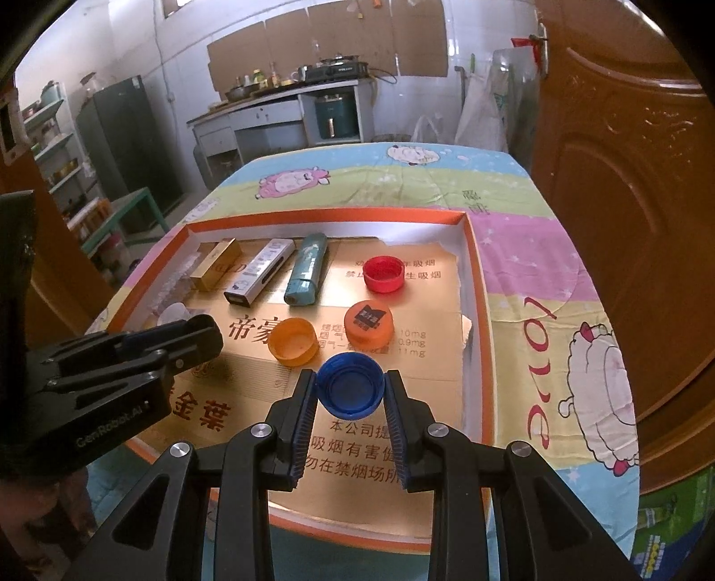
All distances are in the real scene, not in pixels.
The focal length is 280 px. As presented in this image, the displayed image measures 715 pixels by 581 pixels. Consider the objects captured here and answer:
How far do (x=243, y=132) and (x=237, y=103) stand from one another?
0.254m

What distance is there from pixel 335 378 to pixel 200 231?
258mm

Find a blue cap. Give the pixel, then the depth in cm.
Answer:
(350, 383), 12.4 cm

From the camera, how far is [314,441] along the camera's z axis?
0.137 meters

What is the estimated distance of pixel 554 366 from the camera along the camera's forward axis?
0.145 metres

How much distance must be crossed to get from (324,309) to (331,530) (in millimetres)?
140

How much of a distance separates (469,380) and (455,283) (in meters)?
0.076

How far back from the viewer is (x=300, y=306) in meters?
0.199

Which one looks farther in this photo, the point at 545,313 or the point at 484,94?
the point at 484,94

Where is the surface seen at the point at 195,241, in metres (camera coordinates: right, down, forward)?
(-0.189, -0.077, 0.285)

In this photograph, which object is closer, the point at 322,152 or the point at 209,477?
the point at 209,477

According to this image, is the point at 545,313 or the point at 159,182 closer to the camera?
the point at 545,313

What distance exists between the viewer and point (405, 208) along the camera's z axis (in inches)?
8.67

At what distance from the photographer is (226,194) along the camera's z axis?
402 mm

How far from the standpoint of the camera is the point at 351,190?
0.327m

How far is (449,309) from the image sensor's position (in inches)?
7.00

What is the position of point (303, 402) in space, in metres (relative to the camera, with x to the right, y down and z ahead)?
(-0.018, 0.035, 0.096)

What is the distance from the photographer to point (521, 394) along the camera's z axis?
0.454ft
